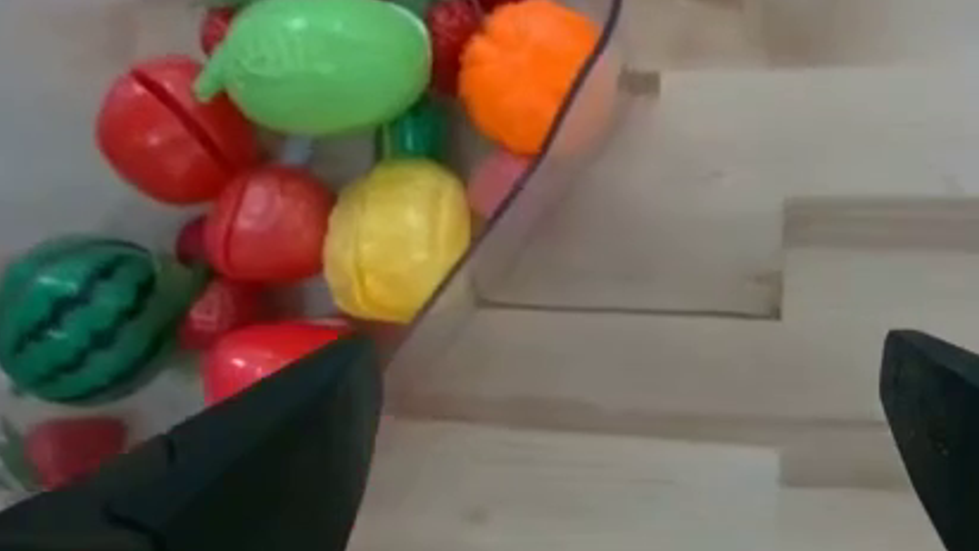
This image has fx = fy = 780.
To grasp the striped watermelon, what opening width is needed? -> roughly 5.9 cm
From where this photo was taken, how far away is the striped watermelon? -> roughly 26.0 cm
